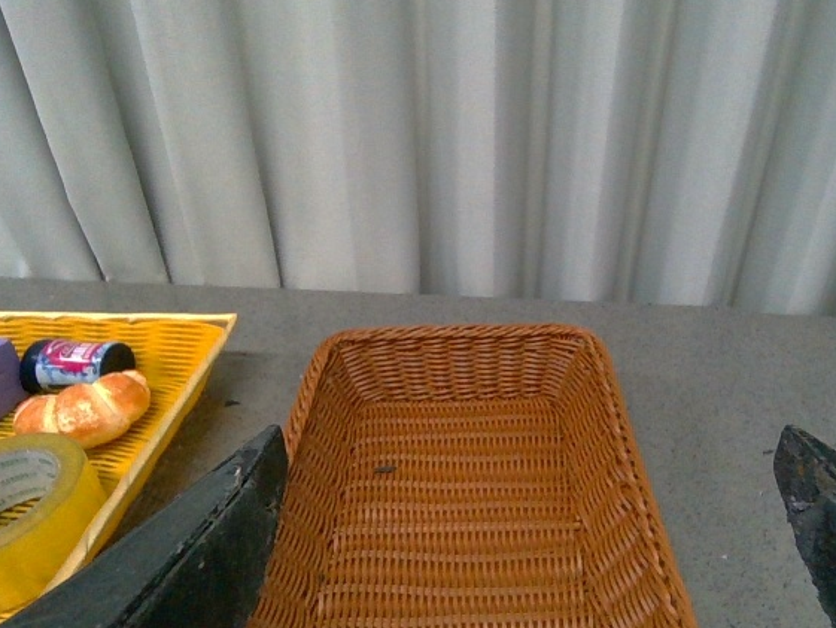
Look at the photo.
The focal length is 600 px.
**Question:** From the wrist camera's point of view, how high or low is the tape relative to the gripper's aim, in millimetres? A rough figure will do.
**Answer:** 225 down

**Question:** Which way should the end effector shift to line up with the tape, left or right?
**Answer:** left

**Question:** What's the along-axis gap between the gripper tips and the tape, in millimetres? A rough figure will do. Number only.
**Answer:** 215

